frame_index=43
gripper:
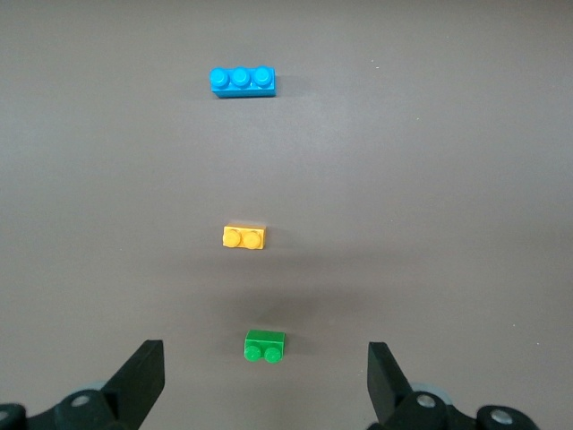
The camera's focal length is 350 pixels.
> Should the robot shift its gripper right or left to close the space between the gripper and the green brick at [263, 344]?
left
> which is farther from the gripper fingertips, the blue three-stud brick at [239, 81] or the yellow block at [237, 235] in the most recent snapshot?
blue three-stud brick
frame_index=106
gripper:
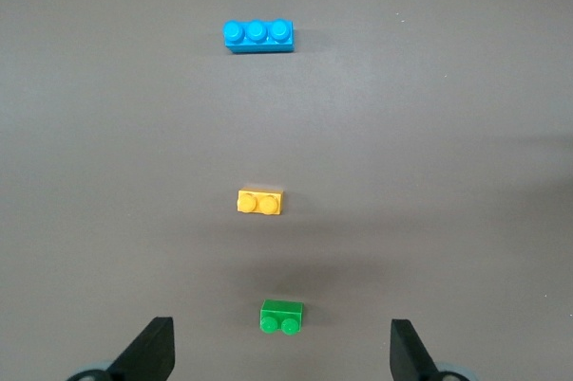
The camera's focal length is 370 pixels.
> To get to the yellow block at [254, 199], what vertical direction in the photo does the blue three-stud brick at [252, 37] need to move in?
down
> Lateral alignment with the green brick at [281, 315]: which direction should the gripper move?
left
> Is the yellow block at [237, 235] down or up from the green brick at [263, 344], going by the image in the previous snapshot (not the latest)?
up
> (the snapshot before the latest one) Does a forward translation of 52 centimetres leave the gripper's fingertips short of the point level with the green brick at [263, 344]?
No
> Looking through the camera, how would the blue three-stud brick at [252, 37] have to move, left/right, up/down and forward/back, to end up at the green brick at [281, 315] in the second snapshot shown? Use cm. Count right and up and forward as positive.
[+3.7, -40.2, +5.7]
